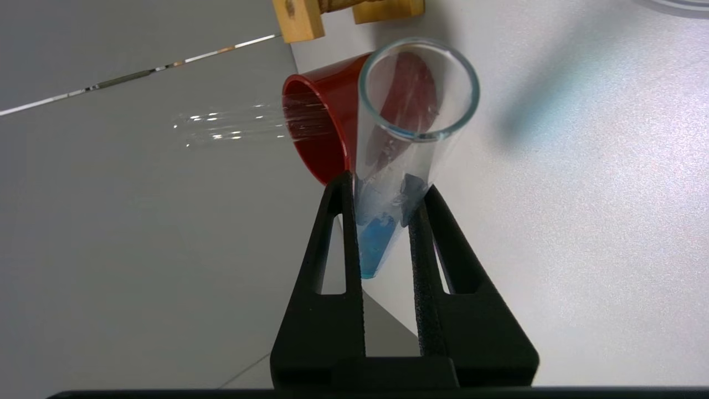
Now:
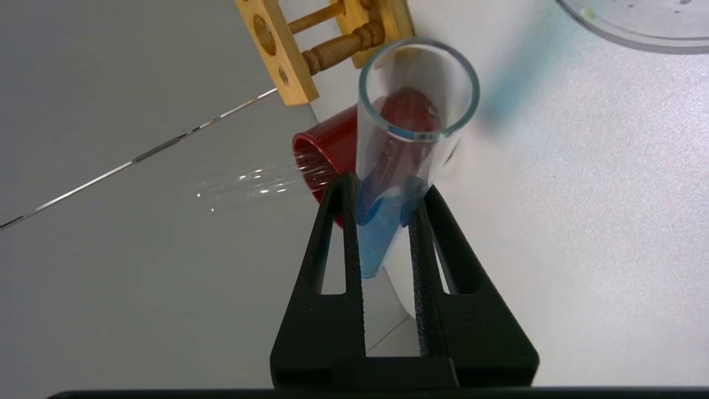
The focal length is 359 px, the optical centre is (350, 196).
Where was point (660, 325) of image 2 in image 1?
[605, 298]
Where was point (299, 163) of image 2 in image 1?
[286, 110]
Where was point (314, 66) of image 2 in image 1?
[323, 4]
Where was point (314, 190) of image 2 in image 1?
[297, 140]
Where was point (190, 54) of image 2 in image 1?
out of view
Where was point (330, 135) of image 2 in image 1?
[330, 80]
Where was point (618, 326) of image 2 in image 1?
[567, 299]
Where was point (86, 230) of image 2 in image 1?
[31, 155]
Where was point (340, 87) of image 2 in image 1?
[332, 44]
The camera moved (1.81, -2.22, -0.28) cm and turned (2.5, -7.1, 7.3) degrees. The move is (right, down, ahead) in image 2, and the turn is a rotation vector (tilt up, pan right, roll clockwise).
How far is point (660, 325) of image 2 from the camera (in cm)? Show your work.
Match in image 1: (605, 298)
Lens distortion: small
Corrected for the turn = (605, 298) rotated by (-2.5, 7.1, -7.3) degrees = (697, 287)
Disparity in y = 287 - 325 = -38 px
Pixels from centre = 287 - 196 = 91 px
Depth = (focal length * move down - pixels from centre * move ahead) / disparity = (359 * (-2.22) - 91 * (-0.28)) / (-38) = (-796.98 - (-25.48)) / (-38) = -771.5 / (-38) = 20.3 cm
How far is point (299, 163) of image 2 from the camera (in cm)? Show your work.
Match in image 1: (286, 110)
Lens distortion: small
Corrected for the turn = (286, 110) rotated by (-2.5, 7.1, -7.3) degrees = (322, 133)
Disparity in y = 133 - 163 = -30 px
Pixels from centre = 133 - 196 = -63 px
Depth = (focal length * move down - pixels from centre * move ahead) / disparity = (359 * (-2.22) - (-63) * (-0.28)) / (-30) = (-796.98 - 17.64) / (-30) = -814.62 / (-30) = 27.2 cm
